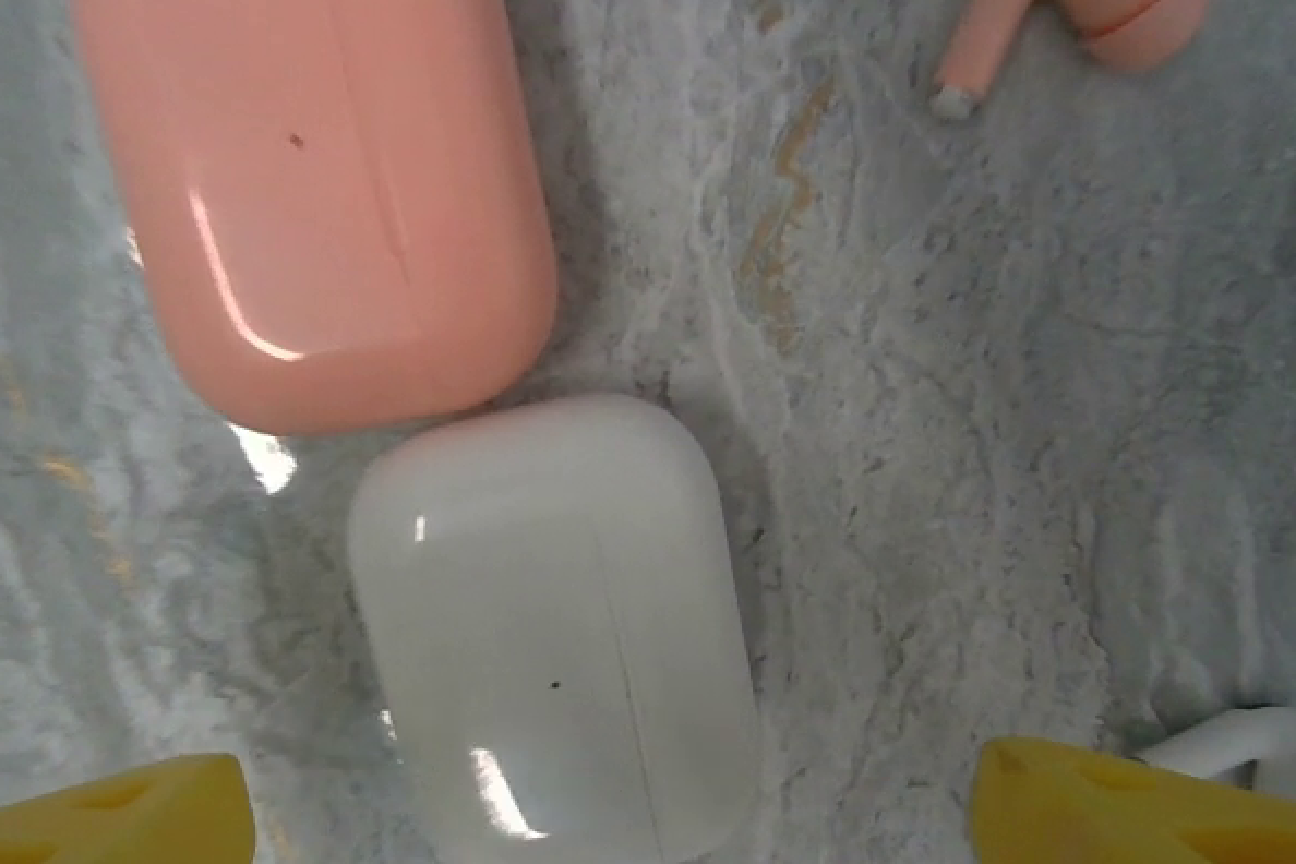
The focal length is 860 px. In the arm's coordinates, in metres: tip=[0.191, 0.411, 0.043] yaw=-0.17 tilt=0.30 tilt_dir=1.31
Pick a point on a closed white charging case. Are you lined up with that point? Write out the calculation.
Closed white charging case: at (555, 638)
Where the gripper would land: (608, 759)
Error right in the image ≈ -0.006 m
Error up in the image ≈ 0.015 m
Image right, in the arm's axes = (cos(yaw), sin(yaw)) = (cos(-0.17), sin(-0.17)) = (0.986, -0.169)
Image up, in the arm's axes = (-sin(yaw), cos(yaw)) = (0.169, 0.986)
Move = error right × image right + error up × image up = -0.006 × (0.986, -0.169) + 0.015 × (0.169, 0.986) = (-0.003, 0.016) m
Target = tip + move = (0.191, 0.411) + (-0.003, 0.016) = (0.188, 0.427) m
Length of the move = √((-0.003)² + 0.016²) = 0.016 m
Lined up (within 0.02 m)? 0.016 < 0.02, so yes
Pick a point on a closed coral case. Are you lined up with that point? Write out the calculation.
Closed coral case: at (317, 169)
Where the gripper would land: (608, 759)
Error right in the image ≈ -0.029 m
Error up in the image ≈ 0.066 m
Image right, in the arm's axes = (cos(yaw), sin(yaw)) = (cos(-0.17), sin(-0.17)) = (0.986, -0.169)
Image up, in the arm's axes = (-sin(yaw), cos(yaw)) = (0.169, 0.986)
Move = error right × image right + error up × image up = -0.029 × (0.986, -0.169) + 0.066 × (0.169, 0.986) = (-0.017, 0.070) m
Target = tip + move = (0.191, 0.411) + (-0.017, 0.070) = (0.174, 0.481) m
Length of the move = √((-0.017)² + 0.070²) = 0.072 m
Lined up (within 0.02 m)? 0.072 ≥ 0.02, so no
